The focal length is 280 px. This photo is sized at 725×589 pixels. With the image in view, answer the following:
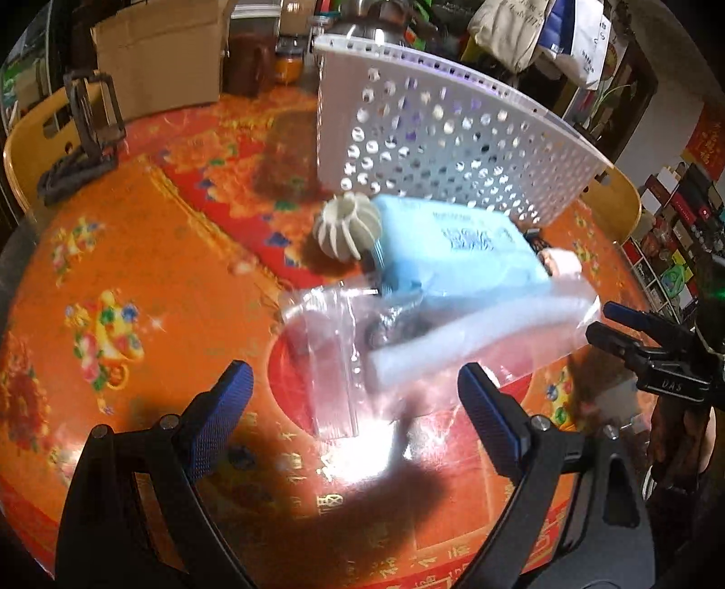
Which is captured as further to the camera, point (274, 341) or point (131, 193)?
point (131, 193)

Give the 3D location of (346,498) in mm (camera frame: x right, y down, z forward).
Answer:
(-4, 103, 108)

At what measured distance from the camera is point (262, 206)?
0.681ft

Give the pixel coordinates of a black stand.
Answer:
(90, 132)

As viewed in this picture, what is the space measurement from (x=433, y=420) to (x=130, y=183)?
0.328 meters

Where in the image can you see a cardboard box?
(158, 59)

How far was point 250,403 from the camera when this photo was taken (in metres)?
0.126

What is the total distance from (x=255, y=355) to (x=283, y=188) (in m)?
0.148

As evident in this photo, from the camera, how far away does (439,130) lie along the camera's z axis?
162 millimetres

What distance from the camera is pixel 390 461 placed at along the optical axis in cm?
12.2

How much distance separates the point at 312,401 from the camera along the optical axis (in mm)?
133

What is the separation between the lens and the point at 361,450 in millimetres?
123

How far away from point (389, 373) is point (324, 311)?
0.145 feet

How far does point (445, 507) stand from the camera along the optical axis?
0.358 ft

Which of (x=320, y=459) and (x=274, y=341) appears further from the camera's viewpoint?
(x=274, y=341)

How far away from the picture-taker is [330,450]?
0.396 ft

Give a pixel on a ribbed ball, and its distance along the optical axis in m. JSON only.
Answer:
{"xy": [348, 225], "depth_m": 0.159}

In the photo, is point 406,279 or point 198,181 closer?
point 406,279

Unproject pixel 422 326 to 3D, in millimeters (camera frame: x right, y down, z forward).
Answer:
(36, 21, 144)

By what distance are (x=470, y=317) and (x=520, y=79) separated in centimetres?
102.5
